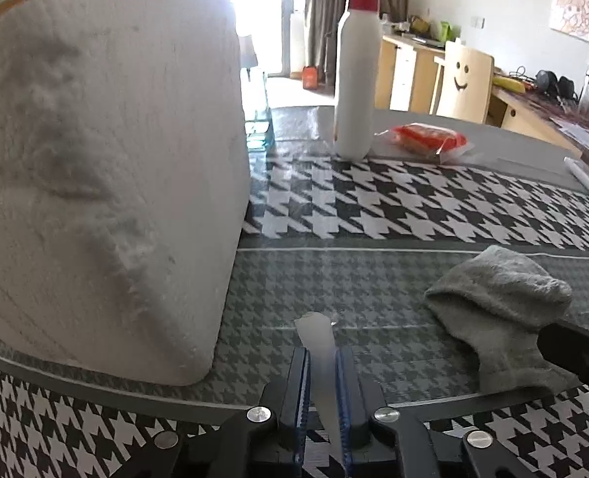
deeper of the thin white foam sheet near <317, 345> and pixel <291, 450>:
the thin white foam sheet near <317, 345>
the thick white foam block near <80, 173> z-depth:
5.6 cm
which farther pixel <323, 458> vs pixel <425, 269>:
pixel <425, 269>
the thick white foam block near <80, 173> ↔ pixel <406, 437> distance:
10.1 cm
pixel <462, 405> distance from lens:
11.7 cm
